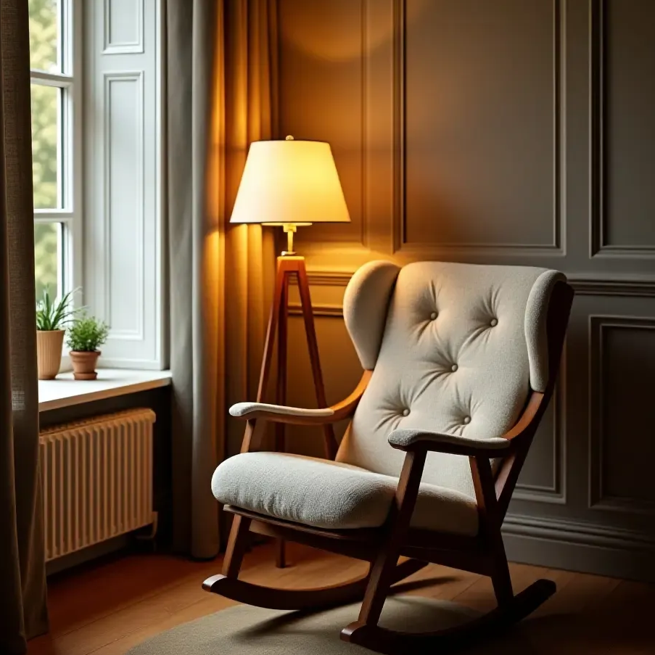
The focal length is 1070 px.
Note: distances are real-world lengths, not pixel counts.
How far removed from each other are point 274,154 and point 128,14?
0.83 meters

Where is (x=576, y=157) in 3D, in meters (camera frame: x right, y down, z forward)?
(0.79, -0.54, 3.42)

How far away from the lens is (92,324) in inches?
141

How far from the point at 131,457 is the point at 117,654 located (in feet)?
2.88

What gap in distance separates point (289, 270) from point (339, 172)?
1.84ft

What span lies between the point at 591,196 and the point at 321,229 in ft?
3.29

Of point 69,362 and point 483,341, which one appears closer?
point 483,341

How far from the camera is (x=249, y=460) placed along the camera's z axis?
2.79 meters

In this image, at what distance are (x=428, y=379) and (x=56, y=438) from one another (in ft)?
3.65

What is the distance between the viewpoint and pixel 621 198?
11.0 feet

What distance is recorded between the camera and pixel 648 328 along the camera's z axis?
3.34 m

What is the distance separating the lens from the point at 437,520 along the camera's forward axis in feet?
8.77

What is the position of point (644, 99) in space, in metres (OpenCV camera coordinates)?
(0.98, -0.70, 3.31)

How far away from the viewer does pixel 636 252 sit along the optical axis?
3.34 metres

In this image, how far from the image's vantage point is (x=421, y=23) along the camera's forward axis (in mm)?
3665

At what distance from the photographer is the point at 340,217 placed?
343 centimetres

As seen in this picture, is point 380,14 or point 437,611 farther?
point 380,14

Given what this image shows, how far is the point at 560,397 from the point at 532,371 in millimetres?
608

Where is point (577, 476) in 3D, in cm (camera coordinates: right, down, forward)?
(81, 48, 349)

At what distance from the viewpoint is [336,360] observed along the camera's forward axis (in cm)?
388

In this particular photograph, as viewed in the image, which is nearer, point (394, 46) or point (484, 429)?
point (484, 429)
